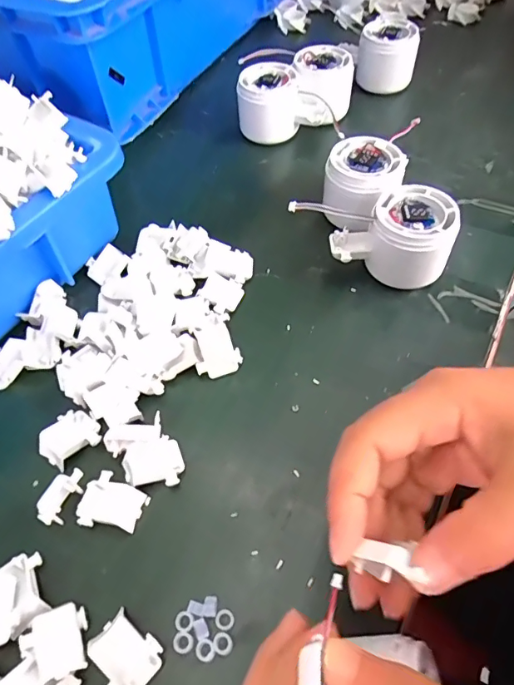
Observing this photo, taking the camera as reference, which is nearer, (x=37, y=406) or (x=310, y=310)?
(x=37, y=406)

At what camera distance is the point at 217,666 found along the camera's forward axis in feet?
0.722

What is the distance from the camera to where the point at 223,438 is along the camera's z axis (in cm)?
28.4

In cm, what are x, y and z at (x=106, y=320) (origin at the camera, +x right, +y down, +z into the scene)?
(-10.1, -1.5, 31.5)

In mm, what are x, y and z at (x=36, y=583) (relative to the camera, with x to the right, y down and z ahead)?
(-112, 123, 239)

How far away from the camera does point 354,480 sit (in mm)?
179

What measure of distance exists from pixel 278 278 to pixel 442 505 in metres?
0.196

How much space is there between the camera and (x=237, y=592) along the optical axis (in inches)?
9.40

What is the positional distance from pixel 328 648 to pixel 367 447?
0.069 m

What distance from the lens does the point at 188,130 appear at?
0.471 metres

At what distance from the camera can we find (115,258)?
362 millimetres

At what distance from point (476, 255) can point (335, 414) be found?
6.89 inches

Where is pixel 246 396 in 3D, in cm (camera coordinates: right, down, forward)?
(-0.7, 3.5, 30.0)

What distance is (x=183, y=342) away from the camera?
31.4 centimetres

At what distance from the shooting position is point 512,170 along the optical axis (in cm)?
41.7

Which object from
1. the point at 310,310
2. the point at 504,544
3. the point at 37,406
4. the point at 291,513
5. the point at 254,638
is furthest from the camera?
the point at 310,310

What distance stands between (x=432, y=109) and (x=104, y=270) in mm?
366

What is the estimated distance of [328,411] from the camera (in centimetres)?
29.2

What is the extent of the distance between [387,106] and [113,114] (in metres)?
0.274

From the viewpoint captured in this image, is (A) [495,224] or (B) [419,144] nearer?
(A) [495,224]

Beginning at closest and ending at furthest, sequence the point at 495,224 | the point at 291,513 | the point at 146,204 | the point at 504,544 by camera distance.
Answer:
the point at 504,544 → the point at 291,513 → the point at 495,224 → the point at 146,204

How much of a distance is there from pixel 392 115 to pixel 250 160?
0.161 meters

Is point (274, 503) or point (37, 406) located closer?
point (274, 503)
